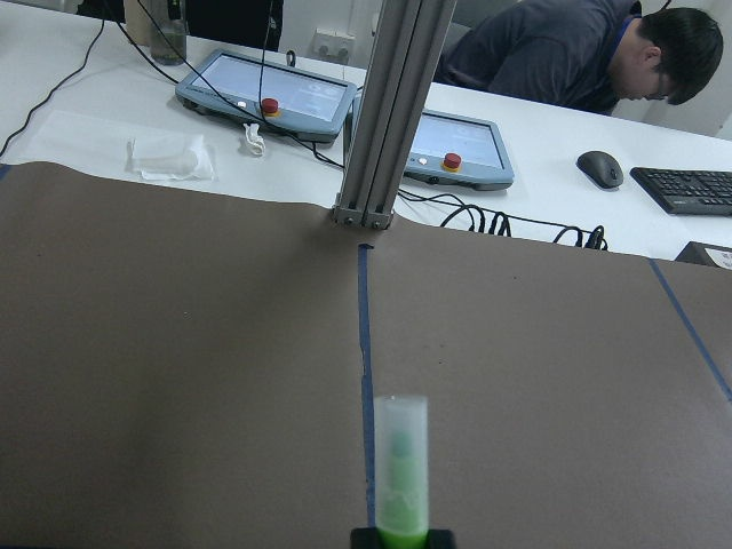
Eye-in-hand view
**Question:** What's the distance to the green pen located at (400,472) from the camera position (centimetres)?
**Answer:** 15.6 cm

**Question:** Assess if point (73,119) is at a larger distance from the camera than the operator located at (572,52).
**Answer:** No

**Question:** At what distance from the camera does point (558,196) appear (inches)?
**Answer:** 39.6 in

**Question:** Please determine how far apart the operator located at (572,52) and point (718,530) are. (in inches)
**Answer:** 51.7 in

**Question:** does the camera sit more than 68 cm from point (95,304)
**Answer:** No

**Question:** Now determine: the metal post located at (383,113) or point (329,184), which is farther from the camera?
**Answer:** Point (329,184)

